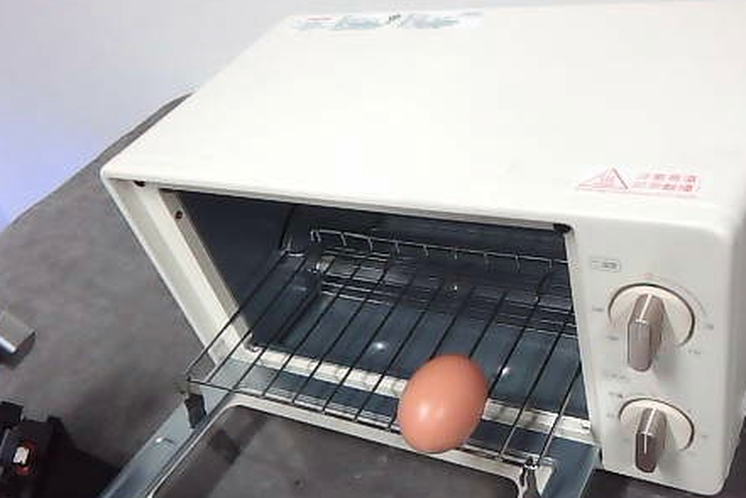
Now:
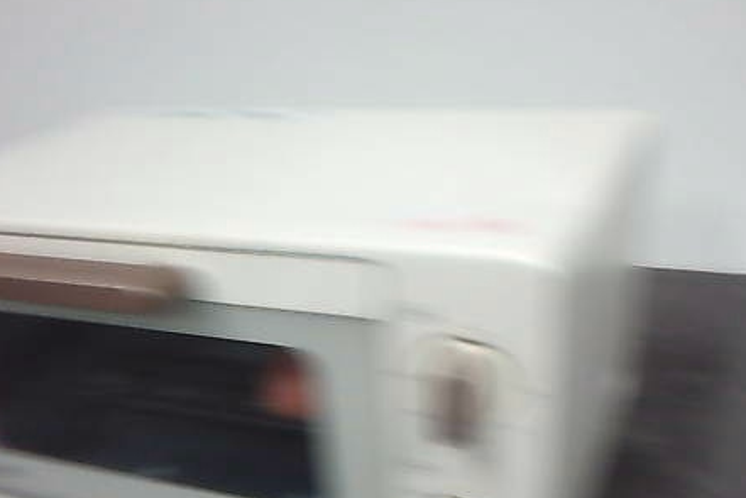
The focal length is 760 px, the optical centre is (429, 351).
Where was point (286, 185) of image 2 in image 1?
[475, 133]
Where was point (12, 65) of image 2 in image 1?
out of view
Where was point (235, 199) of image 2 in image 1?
[435, 155]
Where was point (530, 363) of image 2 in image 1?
[713, 305]
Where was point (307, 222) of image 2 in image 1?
[507, 186]
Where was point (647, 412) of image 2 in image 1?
out of view
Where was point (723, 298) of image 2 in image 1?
out of view
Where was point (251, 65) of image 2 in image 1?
out of view
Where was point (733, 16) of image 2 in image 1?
out of view
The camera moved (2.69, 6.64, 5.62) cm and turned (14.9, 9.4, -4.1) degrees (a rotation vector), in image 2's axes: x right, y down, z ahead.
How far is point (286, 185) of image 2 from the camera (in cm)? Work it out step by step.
Same point in image 1: (475, 133)
Lens distortion: small
Without the rotation = (475, 133) rotated by (-14.9, -9.4, 4.1) degrees = (358, 336)
Shift in y = 336 - 185 = 151 px
Pixels from centre = 336 - 351 = -15 px
Depth = (focal length * move down - pixels from centre * move ahead) / shift = (760 * 6.64 - (-15) * 5.62) / 151 = (5046.4 - (-84.3)) / 151 = 5130.7 / 151 = 34.0 cm
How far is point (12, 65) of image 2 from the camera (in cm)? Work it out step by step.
Same point in image 1: out of view, so can't triangulate
Depth ~ 80.0 cm
